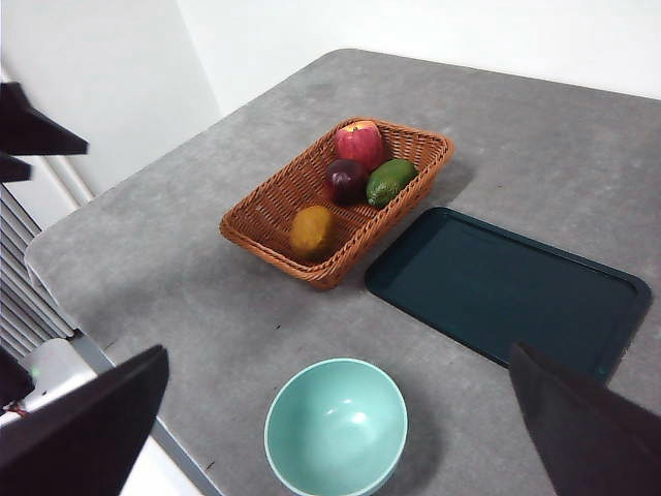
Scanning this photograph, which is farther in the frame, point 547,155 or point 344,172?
point 547,155

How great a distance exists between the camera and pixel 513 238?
554mm

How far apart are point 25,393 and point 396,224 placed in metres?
0.481

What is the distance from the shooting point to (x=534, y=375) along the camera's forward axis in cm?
10.7

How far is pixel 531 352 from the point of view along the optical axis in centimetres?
11.4

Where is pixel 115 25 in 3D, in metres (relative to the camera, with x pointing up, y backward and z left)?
(0.564, -1.192, 0.570)

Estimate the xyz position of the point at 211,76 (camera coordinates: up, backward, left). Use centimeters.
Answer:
(53.0, -146.0, 39.8)

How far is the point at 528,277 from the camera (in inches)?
20.20

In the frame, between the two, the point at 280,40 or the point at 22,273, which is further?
the point at 22,273

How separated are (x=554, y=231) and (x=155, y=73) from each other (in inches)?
46.19

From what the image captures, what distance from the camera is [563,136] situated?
67.9cm

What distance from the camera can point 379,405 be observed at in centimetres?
41.9

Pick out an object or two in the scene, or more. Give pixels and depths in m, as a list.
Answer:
- red apple (358, 142): 0.643 m
- bowl (335, 430): 0.428 m
- basket (269, 222): 0.641 m

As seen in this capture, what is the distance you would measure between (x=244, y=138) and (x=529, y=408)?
0.816 m

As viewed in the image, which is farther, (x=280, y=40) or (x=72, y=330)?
(x=280, y=40)

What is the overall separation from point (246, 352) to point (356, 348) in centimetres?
12.5

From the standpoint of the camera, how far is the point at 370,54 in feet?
3.320

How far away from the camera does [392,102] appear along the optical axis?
84.7 cm
